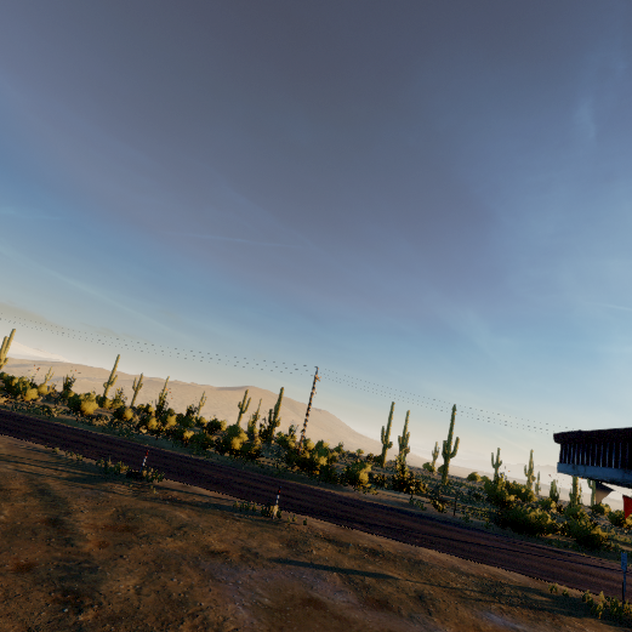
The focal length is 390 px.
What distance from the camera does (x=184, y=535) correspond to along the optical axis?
10841 millimetres

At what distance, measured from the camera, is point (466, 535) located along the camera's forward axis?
62.6 ft

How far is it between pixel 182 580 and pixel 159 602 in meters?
1.11

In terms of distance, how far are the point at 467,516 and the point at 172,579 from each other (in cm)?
2375

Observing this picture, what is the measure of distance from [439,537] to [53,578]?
1544 centimetres

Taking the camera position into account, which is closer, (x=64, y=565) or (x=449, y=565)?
(x=64, y=565)

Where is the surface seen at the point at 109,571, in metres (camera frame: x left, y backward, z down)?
(4.32, -7.79, 5.43)

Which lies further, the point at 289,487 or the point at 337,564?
the point at 289,487

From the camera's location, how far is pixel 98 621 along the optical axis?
611 cm

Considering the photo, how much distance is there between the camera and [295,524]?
14.2m

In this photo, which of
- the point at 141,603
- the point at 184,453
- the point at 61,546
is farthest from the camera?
the point at 184,453

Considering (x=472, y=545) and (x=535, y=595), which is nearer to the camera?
(x=535, y=595)

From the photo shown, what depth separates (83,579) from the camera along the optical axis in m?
7.28

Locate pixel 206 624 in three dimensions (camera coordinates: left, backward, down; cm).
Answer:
(196, -663, 560)

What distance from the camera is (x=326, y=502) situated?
19.7 meters

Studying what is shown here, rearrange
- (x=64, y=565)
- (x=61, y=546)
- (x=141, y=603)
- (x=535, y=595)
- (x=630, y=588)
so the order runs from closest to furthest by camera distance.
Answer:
(x=141, y=603)
(x=64, y=565)
(x=61, y=546)
(x=535, y=595)
(x=630, y=588)

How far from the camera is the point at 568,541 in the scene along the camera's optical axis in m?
24.1

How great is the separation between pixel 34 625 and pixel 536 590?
14.4 m

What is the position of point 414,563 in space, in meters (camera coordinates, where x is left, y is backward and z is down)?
(-3.32, -12.58, 8.45)

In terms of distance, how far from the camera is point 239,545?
11.0 metres

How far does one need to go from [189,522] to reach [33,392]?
41.4 m

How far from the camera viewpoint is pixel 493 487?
44942 mm

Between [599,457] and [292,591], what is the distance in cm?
710
